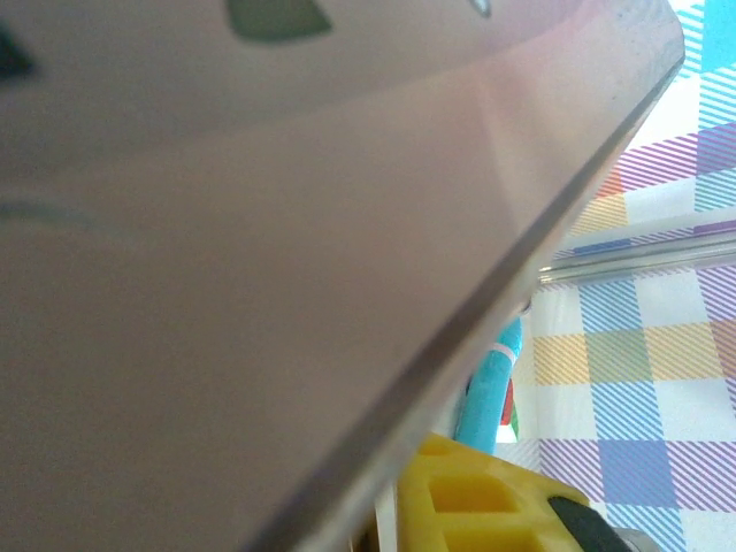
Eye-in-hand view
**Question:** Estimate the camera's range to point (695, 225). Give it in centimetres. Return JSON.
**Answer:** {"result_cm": 70.0}

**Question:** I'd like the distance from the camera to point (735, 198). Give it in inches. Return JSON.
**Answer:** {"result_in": 25.0}

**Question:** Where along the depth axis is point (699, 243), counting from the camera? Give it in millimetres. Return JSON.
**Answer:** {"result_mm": 714}

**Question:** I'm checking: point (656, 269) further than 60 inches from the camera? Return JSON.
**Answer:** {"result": false}

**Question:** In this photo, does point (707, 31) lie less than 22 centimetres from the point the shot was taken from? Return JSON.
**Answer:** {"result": false}

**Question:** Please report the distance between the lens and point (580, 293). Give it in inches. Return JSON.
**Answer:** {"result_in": 31.6}

